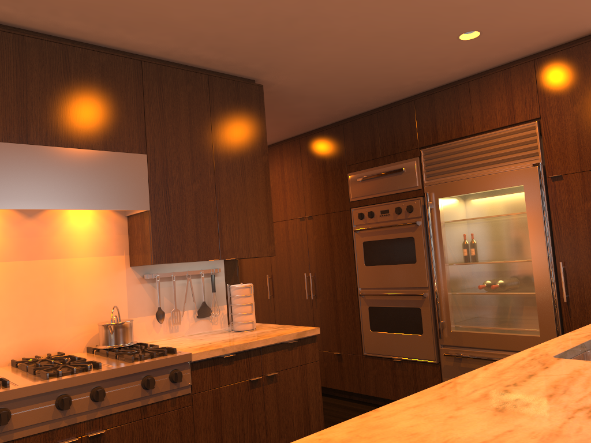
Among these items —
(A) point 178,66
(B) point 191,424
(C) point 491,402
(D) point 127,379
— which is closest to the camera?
(C) point 491,402

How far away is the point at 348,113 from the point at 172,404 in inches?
117

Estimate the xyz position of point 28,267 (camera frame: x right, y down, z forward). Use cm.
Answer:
(-141, 25, 270)

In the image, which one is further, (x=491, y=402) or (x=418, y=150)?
(x=418, y=150)

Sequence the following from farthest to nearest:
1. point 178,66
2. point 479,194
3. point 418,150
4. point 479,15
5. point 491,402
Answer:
point 418,150 > point 479,194 > point 178,66 > point 479,15 > point 491,402

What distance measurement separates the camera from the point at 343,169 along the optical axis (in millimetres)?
4690

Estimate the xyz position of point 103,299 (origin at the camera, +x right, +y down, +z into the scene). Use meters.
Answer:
(-1.11, 0.45, 2.95)

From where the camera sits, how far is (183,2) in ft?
7.93

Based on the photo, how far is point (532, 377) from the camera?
1614 millimetres

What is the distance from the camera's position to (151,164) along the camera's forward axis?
2903 millimetres

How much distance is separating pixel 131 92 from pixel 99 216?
74 centimetres

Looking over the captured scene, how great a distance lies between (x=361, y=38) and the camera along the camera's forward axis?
2.98 m

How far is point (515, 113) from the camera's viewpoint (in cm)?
350

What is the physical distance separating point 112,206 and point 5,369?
945mm

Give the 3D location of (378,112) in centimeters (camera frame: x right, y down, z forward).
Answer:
(71, -93, 438)

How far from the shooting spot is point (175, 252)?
116 inches

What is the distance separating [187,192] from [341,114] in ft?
6.58

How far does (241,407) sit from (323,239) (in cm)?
238

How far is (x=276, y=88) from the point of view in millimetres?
3734

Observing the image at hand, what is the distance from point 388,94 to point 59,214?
2.60 metres

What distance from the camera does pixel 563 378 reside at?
157cm

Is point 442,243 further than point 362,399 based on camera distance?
No

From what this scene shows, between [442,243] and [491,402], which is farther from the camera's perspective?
[442,243]
